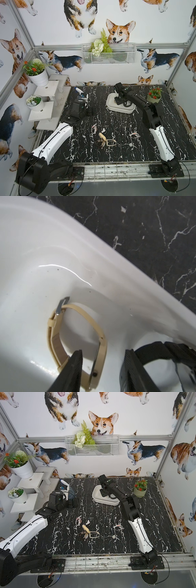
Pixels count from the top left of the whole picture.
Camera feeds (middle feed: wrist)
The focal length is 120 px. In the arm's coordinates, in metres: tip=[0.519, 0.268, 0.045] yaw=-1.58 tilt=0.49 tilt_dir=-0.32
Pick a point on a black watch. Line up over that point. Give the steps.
Black watch: at (176, 350)
Where the gripper would land: (105, 355)
Error right in the picture ≈ 0.065 m
Error up in the picture ≈ 0.000 m
Picture right, in the arm's axes = (cos(yaw), sin(yaw)) = (cos(-1.58), sin(-1.58)) = (-0.009, -1.000)
Picture up, in the arm's axes = (-sin(yaw), cos(yaw)) = (1.000, -0.009)
Move = error right × picture right + error up × picture up = 0.065 × (-0.009, -1.000) + 0.000 × (1.000, -0.009) = (-0.001, -0.065) m
Target = tip + move = (0.519, 0.268) + (-0.001, -0.065) = (0.518, 0.203) m
Length of the move = √((-0.001)² + (-0.065)²) = 0.065 m
Lined up before the move (within 0.02 m)? 0.065 ≥ 0.02, so no
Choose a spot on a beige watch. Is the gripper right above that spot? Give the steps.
Beige watch: at (54, 343)
Where the gripper would land: (105, 355)
Error right in the picture ≈ -0.043 m
Error up in the picture ≈ 0.008 m
Picture right, in the arm's axes = (cos(yaw), sin(yaw)) = (cos(-1.58), sin(-1.58)) = (-0.009, -1.000)
Picture up, in the arm's axes = (-sin(yaw), cos(yaw)) = (1.000, -0.009)
Move = error right × picture right + error up × picture up = -0.043 × (-0.009, -1.000) + 0.008 × (1.000, -0.009) = (0.008, 0.043) m
Target = tip + move = (0.519, 0.268) + (0.008, 0.043) = (0.527, 0.311) m
Length of the move = √(0.008² + 0.043²) = 0.044 m
Lined up (within 0.02 m)? 0.044 ≥ 0.02, so no
